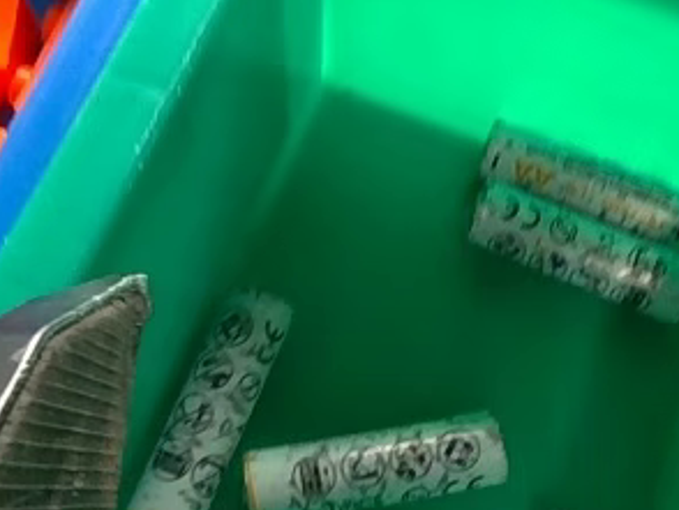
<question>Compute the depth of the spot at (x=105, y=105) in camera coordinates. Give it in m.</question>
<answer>0.128 metres</answer>
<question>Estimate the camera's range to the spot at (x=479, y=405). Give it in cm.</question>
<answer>19.2 centimetres</answer>
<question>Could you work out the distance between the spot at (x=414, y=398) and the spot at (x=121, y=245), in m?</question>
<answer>0.085 metres</answer>
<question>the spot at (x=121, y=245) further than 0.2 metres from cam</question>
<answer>no</answer>
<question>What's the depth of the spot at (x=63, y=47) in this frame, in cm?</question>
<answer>14.0 centimetres</answer>
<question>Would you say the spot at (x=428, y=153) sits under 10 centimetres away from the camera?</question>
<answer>no</answer>
